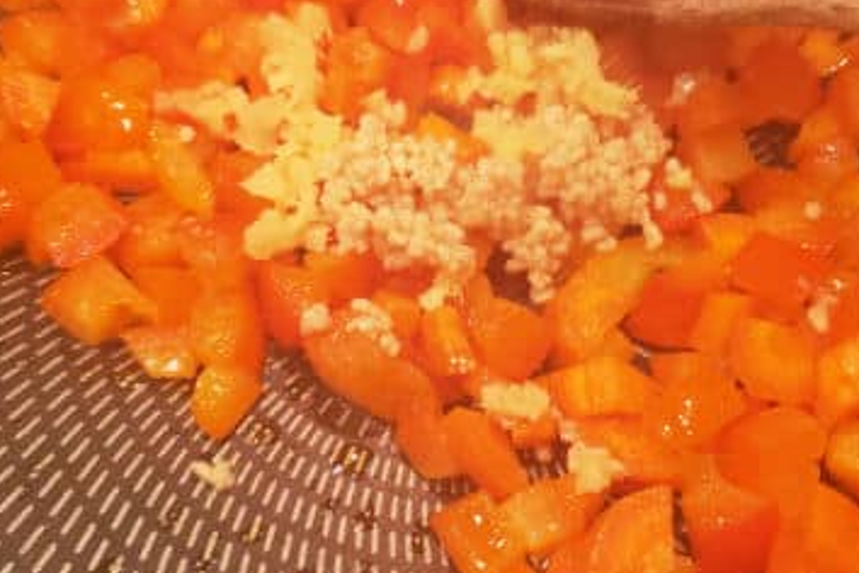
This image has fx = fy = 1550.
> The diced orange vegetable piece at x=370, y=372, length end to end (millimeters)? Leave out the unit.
24
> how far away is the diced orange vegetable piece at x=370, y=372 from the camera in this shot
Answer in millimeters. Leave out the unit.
259
